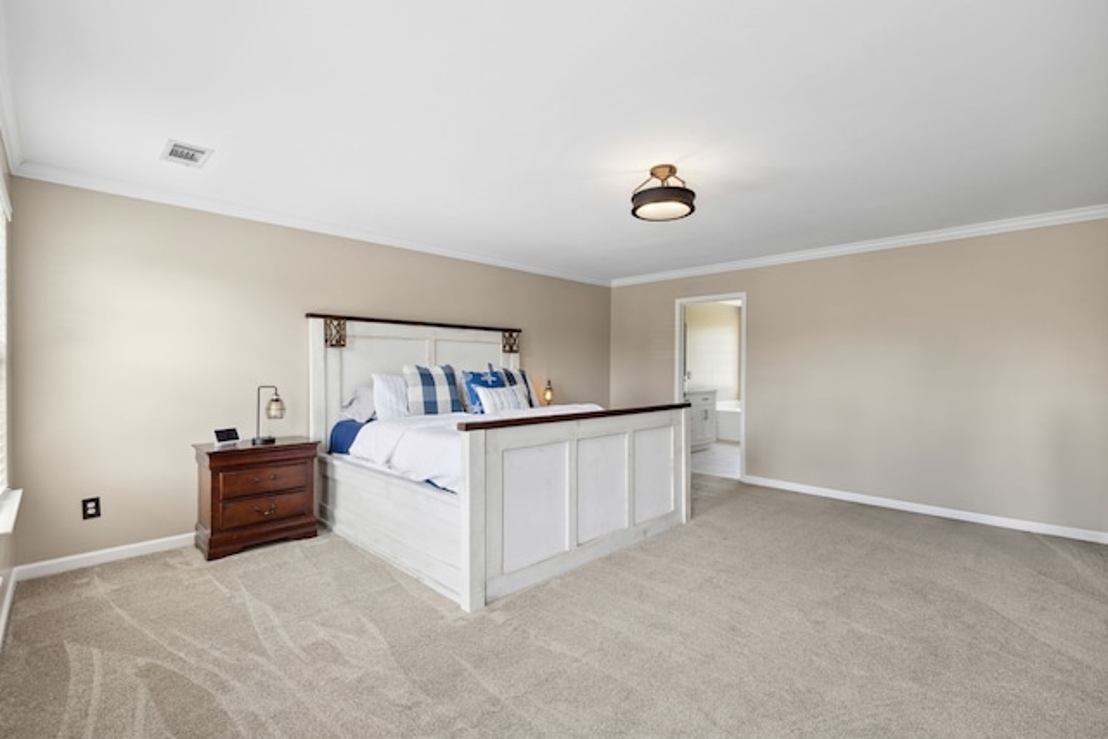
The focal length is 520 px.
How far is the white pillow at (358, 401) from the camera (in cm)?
405.9
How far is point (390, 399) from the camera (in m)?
4.012
